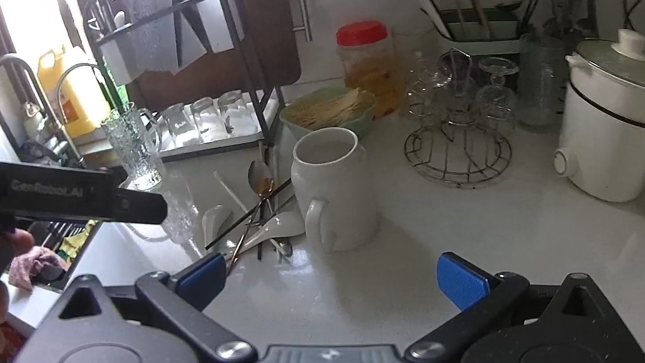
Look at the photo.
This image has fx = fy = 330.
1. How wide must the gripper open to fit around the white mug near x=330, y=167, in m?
Just about 0.080 m.
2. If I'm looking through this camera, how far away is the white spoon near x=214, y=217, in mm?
444 mm or so.
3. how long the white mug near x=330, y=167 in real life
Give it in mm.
Around 140 mm long.
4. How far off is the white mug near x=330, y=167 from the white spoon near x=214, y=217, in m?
0.222 m
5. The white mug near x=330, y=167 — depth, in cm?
31.3 cm.
